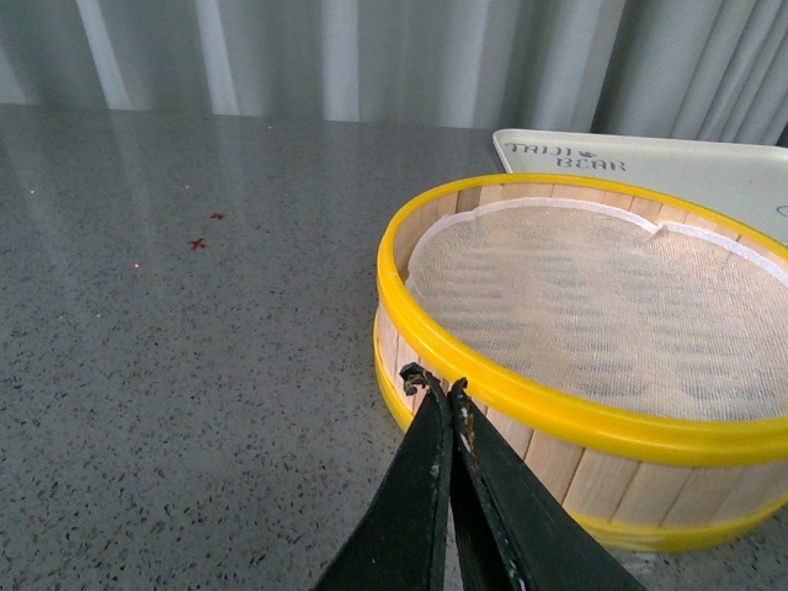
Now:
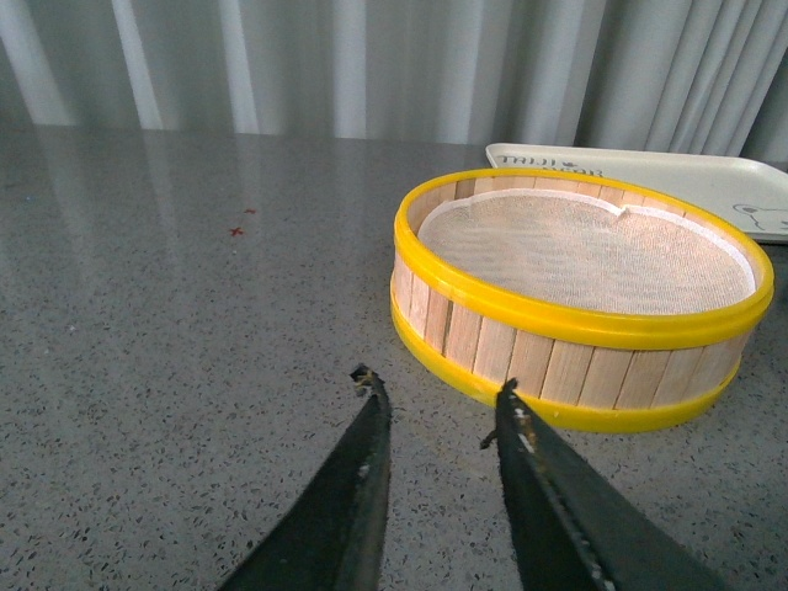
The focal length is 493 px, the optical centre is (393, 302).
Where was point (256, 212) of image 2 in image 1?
[224, 217]
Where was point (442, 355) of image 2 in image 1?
hidden
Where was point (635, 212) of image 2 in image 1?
[675, 230]
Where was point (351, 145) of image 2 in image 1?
[341, 130]
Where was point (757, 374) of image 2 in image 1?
out of view
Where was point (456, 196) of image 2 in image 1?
[457, 209]
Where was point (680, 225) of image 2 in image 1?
[732, 251]
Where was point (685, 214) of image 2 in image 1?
[739, 238]
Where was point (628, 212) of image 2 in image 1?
[666, 230]
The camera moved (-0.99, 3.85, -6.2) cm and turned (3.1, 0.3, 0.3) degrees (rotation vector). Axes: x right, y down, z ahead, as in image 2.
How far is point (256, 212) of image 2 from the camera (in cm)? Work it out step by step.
In image 1: (224, 217)
Lens distortion: small
Corrected for the turn = (224, 217) rotated by (-3.1, -0.3, -0.3) degrees = (222, 245)
Disparity in x = 222 - 256 = -34 px
Pixels from centre = 222 - 393 = -171 px
Depth = (focal length * move right - pixels from centre * move ahead) / disparity = (493 * (-0.99) - (-171) * (-6.2)) / (-34) = (-488.07 - 1060.2) / (-34) = -1548.27 / (-34) = 45.5 cm
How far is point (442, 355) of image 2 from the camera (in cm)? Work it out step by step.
In image 1: hidden, so can't triangulate
Depth ~ 25.6 cm
